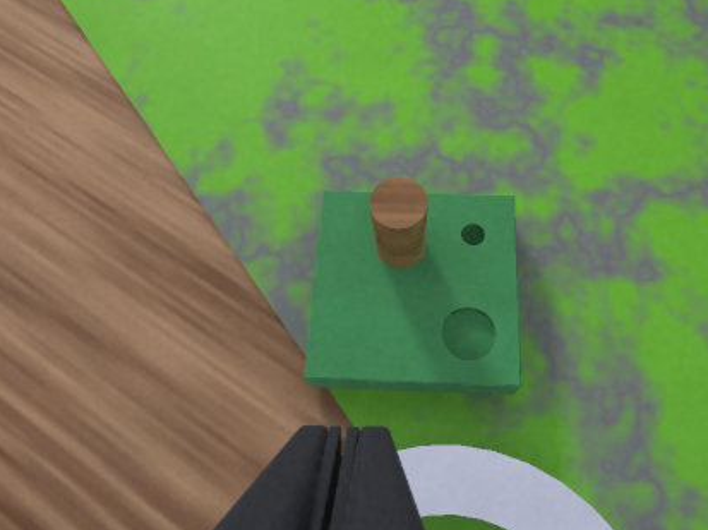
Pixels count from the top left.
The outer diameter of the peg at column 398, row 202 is 0.6 inches.
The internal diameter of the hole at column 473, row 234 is 0.3 inches.
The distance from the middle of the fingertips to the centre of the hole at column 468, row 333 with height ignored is 2.0 inches.
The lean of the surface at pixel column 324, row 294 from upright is 90°.
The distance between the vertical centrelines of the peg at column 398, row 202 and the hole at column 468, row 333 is 1.4 inches.
